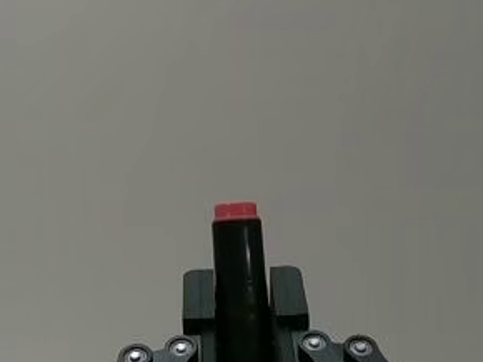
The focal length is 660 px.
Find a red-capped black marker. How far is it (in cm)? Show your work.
Pixel: (242, 309)
Opposite edges: (215, 313), (268, 310)
Size in pixels = √((268 - 215)² + (313 - 310)²) = 53 px
Real size ≈ 1.2 cm
Distance = focal length · real size / size in pixels = 660 · 1.2 / 53 = 14.9 cm
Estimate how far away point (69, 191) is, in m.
0.440
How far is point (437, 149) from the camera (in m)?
0.339
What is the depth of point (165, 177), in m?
0.409
